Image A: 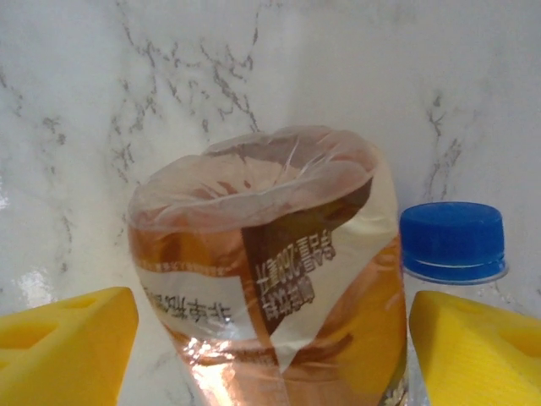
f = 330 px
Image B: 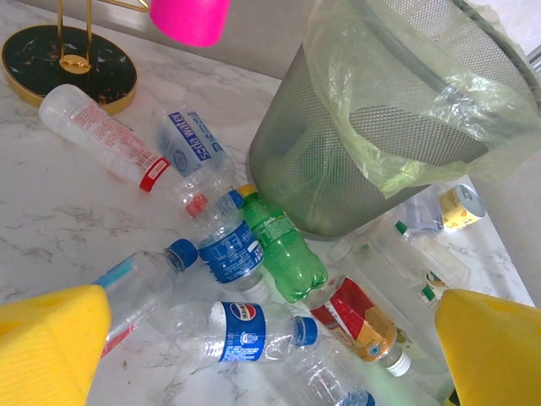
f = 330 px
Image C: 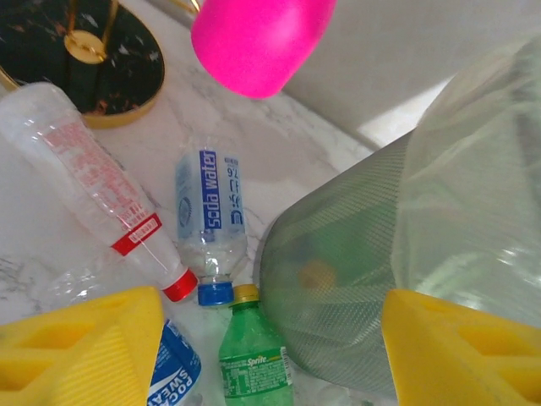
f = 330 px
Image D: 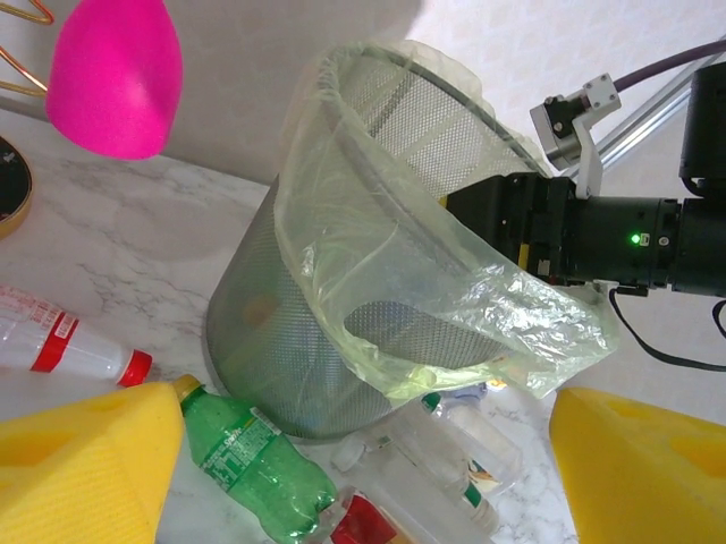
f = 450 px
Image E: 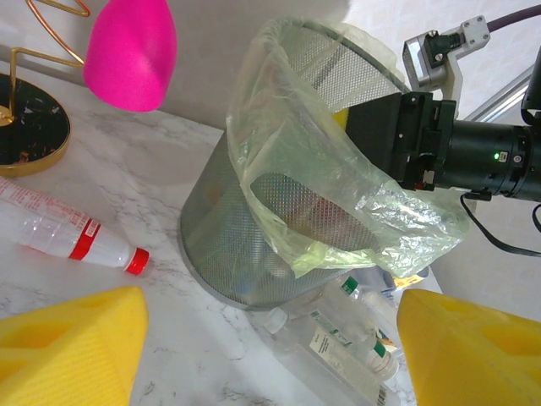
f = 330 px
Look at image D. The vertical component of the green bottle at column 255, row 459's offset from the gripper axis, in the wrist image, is 22.2cm down.
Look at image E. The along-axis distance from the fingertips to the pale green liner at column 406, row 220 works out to 12.9cm.
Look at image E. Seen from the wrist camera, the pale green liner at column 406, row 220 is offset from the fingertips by 9.3cm right.
